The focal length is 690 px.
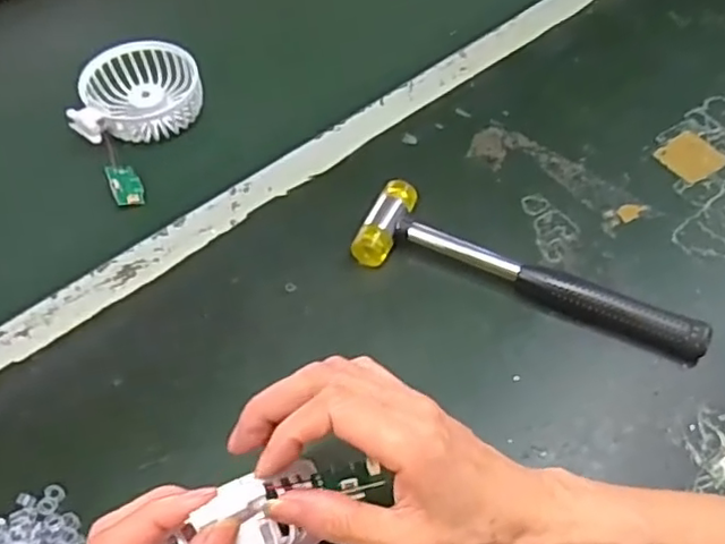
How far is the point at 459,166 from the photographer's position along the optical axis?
530 mm

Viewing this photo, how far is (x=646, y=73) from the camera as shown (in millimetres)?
583

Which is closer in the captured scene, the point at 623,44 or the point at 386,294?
the point at 386,294

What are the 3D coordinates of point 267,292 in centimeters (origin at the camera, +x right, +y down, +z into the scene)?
(-6.0, 1.5, 47.1)

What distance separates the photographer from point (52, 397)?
43.3 centimetres

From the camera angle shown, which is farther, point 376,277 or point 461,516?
point 376,277

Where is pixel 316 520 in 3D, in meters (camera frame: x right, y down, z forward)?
(-0.018, 0.103, 0.280)

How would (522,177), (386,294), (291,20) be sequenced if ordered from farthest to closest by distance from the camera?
(291,20) → (522,177) → (386,294)

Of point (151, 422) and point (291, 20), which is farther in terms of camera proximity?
point (291, 20)

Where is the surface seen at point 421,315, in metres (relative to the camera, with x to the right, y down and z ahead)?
(0.041, 0.030, 0.464)

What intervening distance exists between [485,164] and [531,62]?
11.9cm

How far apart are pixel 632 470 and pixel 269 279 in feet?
0.867

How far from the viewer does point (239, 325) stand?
1.495ft

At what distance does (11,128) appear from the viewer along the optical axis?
0.801 metres

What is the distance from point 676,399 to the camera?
419 millimetres

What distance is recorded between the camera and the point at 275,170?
54.8cm

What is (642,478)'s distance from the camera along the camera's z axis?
387 millimetres

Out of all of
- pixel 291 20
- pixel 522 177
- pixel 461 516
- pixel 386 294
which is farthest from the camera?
pixel 291 20

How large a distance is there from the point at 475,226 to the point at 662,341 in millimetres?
154

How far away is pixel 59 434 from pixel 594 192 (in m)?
0.392

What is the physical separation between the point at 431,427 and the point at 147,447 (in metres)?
0.204

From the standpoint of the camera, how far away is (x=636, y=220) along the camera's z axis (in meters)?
0.495

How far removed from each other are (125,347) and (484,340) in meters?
0.224
